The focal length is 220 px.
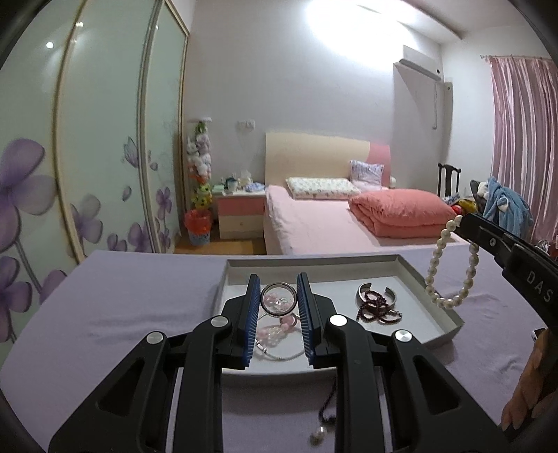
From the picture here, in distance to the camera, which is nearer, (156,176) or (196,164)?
(156,176)

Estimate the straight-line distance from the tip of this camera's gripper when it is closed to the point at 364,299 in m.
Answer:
0.22

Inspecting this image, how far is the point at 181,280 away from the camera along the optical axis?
1.083 feet

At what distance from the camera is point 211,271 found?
1.188 ft

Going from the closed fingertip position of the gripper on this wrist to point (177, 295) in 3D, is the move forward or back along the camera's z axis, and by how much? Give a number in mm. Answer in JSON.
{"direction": "forward", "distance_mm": 164}

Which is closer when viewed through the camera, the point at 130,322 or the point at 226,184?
the point at 130,322

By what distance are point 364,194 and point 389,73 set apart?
1856 mm

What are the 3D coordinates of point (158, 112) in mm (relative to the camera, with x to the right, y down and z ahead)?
(-936, -886, 1312)

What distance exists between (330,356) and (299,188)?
181.7 cm

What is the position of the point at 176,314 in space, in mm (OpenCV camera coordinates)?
(-142, 123, 259)

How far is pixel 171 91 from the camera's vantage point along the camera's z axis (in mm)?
1470

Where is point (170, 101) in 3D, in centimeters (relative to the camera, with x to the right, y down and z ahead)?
(-95.9, -110.5, 149.1)

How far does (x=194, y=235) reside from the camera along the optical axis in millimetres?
1860

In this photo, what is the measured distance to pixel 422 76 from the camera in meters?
1.89

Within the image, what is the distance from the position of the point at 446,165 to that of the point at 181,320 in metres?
2.86

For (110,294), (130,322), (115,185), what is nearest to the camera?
(130,322)

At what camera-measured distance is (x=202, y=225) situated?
185.0 centimetres

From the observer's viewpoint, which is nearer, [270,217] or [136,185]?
[136,185]

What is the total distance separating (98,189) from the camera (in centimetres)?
75.8

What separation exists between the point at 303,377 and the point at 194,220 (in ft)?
6.03

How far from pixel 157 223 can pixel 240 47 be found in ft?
6.31

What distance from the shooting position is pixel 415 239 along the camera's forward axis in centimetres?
120.4

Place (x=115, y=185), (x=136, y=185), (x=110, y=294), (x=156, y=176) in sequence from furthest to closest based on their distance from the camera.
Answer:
(x=156, y=176)
(x=136, y=185)
(x=115, y=185)
(x=110, y=294)

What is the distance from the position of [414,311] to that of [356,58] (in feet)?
8.68

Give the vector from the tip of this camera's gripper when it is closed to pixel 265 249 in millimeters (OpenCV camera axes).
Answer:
(-118, 170, 1770)

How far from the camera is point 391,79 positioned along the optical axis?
6.247ft

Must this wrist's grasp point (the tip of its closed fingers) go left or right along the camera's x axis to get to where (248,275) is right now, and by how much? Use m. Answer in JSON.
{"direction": "left", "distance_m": 0.048}
